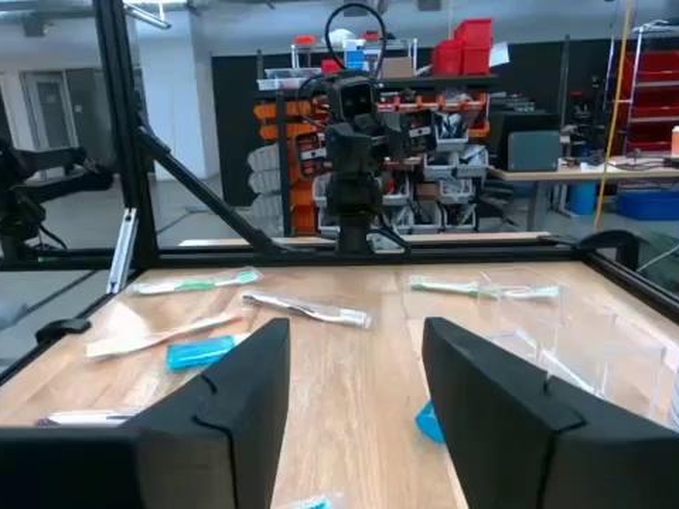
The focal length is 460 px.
* **the spot at (512, 369) depth estimate:** 3 inches
* **the spot at (262, 154) depth estimate:** 112 inches
* **the spot at (167, 389) or the spot at (320, 488) in front:** the spot at (320, 488)
* **the spot at (427, 289) camera depth:** 26 inches
